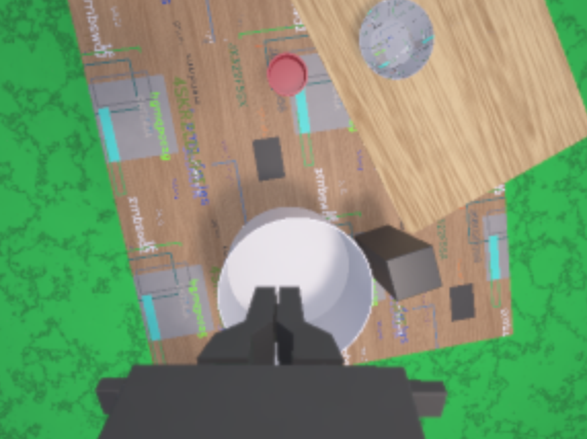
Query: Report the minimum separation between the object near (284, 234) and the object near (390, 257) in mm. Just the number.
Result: 14
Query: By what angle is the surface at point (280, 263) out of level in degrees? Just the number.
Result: 0
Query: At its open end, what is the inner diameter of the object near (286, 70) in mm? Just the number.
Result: 49
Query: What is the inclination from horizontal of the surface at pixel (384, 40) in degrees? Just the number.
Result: 1
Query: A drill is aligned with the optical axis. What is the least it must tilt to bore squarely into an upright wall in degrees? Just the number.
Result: 81
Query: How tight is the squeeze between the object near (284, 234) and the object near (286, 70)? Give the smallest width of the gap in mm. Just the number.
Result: 148
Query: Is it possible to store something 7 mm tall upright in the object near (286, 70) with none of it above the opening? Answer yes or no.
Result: yes
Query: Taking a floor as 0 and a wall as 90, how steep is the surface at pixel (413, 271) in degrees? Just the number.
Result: 0
